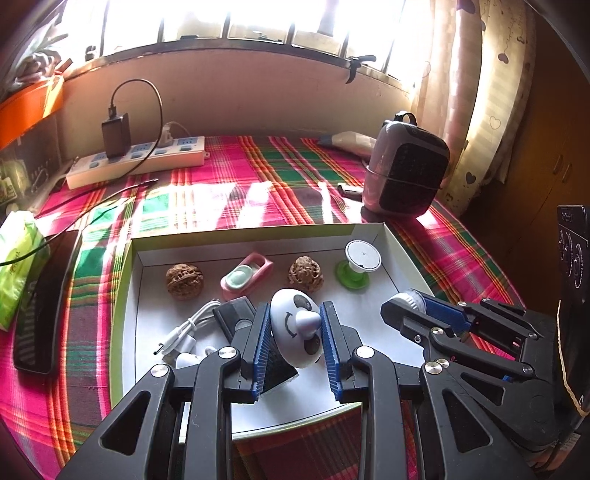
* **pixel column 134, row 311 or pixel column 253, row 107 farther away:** Pixel column 253, row 107.
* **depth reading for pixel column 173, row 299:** 157 millimeters.
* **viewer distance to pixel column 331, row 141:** 445 millimeters.
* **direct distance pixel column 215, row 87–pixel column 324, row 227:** 397 millimeters.
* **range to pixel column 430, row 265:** 250 millimeters.
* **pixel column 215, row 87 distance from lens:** 356 millimeters.
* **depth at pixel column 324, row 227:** 201 millimeters.
